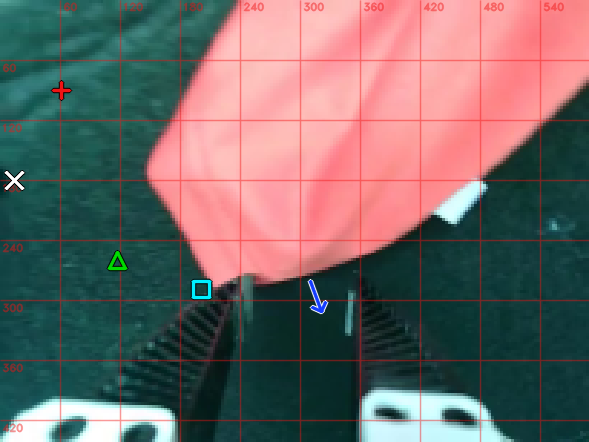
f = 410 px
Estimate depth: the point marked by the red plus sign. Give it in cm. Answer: 12.8 cm
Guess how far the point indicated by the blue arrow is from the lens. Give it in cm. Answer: 16.3 cm
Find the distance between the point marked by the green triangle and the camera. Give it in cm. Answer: 15.3 cm
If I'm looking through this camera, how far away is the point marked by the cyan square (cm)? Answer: 16.0 cm
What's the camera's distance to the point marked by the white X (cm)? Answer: 13.9 cm
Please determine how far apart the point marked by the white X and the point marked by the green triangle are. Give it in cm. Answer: 4.2 cm
